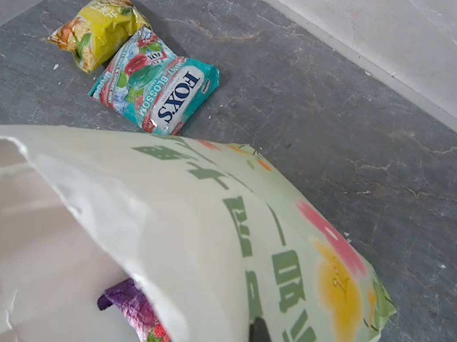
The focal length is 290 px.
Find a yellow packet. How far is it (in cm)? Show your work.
Location: (99, 30)
Opposite edges: (72, 54), (132, 4)
Size in the image = sqrt((132 - 72)^2 + (54 - 4)^2) = 78 px
Actual size ≈ 11.1 cm
Depth = focal length * actual size / size in the image = 290 * 11.1 / 78 = 41.3 cm
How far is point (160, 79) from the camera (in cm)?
39.9
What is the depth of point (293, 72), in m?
0.442
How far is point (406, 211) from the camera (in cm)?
35.5
